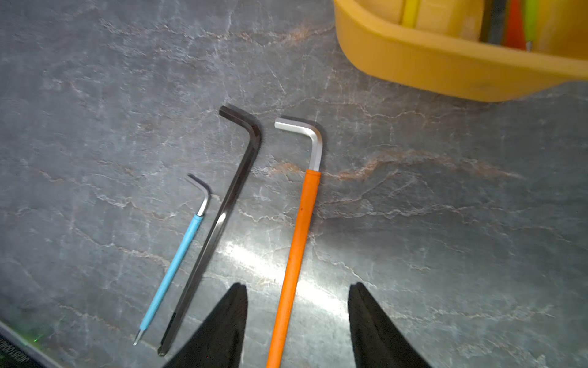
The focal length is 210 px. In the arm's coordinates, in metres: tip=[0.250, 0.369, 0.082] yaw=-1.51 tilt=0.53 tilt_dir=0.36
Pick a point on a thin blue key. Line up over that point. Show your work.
Thin blue key: at (178, 261)
Spot straight below the gripper: (309, 253)
Error right in the image ~ -0.111 m
Error up in the image ~ -0.011 m
Image right, in the arm's axes = (cos(yaw), sin(yaw)) = (cos(-1.51), sin(-1.51)) = (0.061, -0.998)
Image up, in the arm's axes = (-sin(yaw), cos(yaw)) = (0.998, 0.061)
Move = error right * image right + error up * image up = -0.111 * (0.061, -0.998) + (-0.011) * (0.998, 0.061) = (-0.018, 0.110) m
Target = tip + move = (0.250, 0.369) + (-0.018, 0.110) = (0.232, 0.479) m
Length of the move = sqrt((-0.018)**2 + 0.110**2) = 0.111 m
Lined up to begin with (within 0.02 m)? 0.111 >= 0.02, so no
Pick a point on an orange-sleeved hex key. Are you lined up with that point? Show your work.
Orange-sleeved hex key: at (299, 229)
Spot straight below the gripper: (309, 253)
Error right in the image ~ -0.007 m
Error up in the image ~ 0.019 m
Image right, in the arm's axes = (cos(yaw), sin(yaw)) = (cos(-1.51), sin(-1.51)) = (0.061, -0.998)
Image up, in the arm's axes = (-sin(yaw), cos(yaw)) = (0.998, 0.061)
Move = error right * image right + error up * image up = -0.007 * (0.061, -0.998) + 0.019 * (0.998, 0.061) = (0.019, 0.008) m
Target = tip + move = (0.250, 0.369) + (0.019, 0.008) = (0.269, 0.377) m
Length of the move = sqrt(0.019**2 + 0.008**2) = 0.021 m
Lined up (within 0.02 m)? 0.021 >= 0.02, so no
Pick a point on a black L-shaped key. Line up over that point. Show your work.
Black L-shaped key: at (222, 217)
Spot straight below the gripper: (309, 253)
Error right in the image ~ -0.071 m
Error up in the image ~ 0.025 m
Image right, in the arm's axes = (cos(yaw), sin(yaw)) = (cos(-1.51), sin(-1.51)) = (0.061, -0.998)
Image up, in the arm's axes = (-sin(yaw), cos(yaw)) = (0.998, 0.061)
Move = error right * image right + error up * image up = -0.071 * (0.061, -0.998) + 0.025 * (0.998, 0.061) = (0.021, 0.072) m
Target = tip + move = (0.250, 0.369) + (0.021, 0.072) = (0.271, 0.441) m
Length of the move = sqrt(0.021**2 + 0.072**2) = 0.075 m
Lined up to begin with (within 0.02 m)? 0.075 >= 0.02, so no
